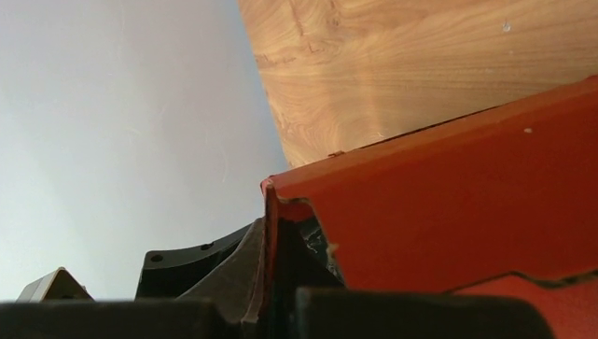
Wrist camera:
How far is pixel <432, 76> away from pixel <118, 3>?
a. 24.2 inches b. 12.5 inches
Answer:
a
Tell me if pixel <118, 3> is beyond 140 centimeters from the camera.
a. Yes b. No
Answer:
b
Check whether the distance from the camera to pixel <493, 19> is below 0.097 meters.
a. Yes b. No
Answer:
b
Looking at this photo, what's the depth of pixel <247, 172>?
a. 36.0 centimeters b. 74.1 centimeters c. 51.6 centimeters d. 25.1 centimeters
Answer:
b
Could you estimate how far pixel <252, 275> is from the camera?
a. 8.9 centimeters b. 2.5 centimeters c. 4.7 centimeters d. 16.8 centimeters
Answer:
a
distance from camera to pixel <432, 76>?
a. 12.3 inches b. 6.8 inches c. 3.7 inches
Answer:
b
